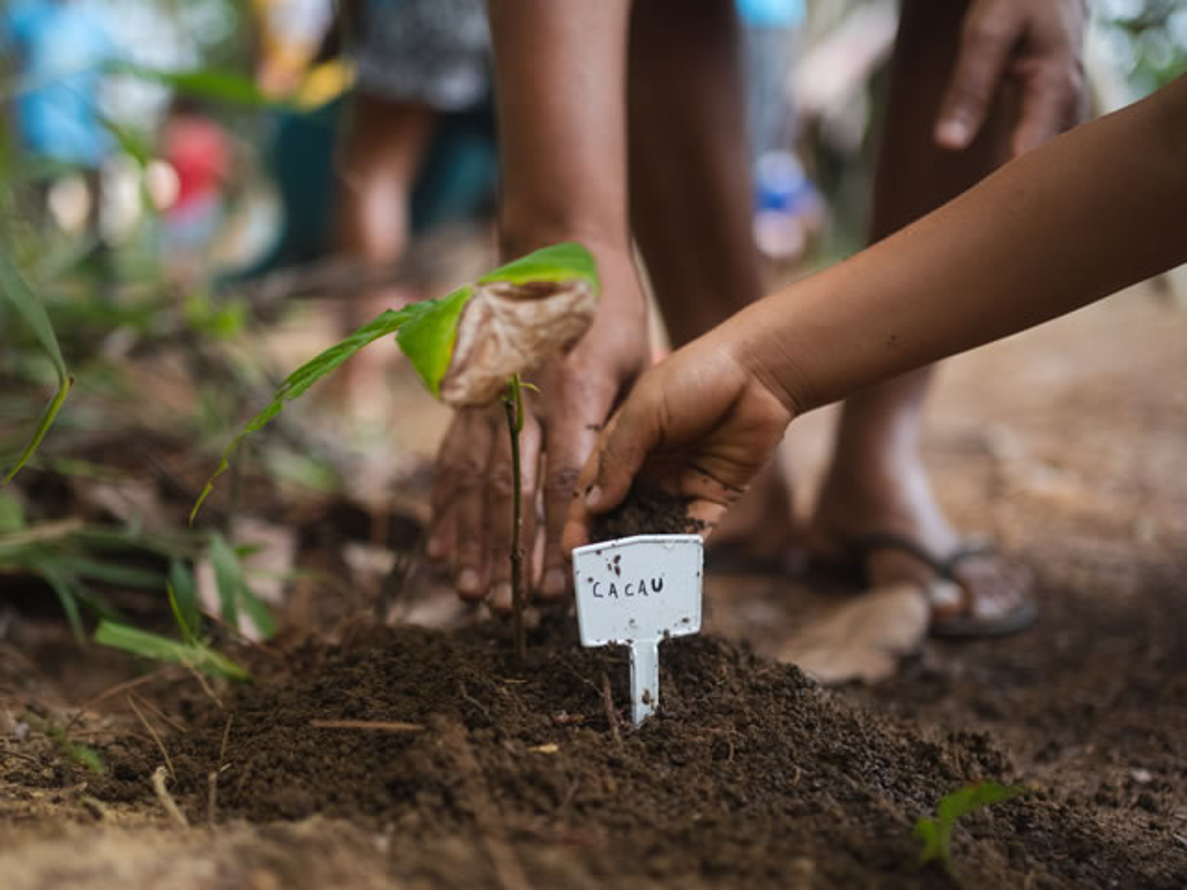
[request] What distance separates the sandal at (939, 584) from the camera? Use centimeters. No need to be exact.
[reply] 109
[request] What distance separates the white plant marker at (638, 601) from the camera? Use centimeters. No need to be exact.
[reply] 68
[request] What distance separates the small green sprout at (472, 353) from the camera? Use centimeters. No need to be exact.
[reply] 58
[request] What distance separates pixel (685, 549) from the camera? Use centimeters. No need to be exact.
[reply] 69
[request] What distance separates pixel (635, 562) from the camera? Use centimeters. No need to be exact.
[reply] 67
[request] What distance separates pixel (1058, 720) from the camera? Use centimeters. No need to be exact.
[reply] 89
